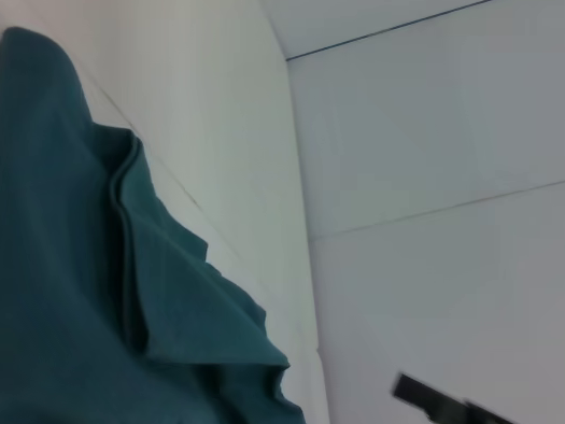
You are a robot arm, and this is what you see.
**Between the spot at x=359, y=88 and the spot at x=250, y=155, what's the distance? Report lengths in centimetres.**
39.8 cm

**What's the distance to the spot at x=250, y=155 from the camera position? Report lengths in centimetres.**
80.7 cm

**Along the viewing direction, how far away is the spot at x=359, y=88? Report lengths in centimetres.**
113.5 cm

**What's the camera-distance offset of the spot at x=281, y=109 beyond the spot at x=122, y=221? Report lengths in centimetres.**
67.4 cm

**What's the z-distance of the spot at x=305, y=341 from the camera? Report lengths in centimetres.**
87.7 cm

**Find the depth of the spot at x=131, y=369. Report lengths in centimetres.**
38.5 cm

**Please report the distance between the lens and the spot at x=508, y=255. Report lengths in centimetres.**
91.9 cm

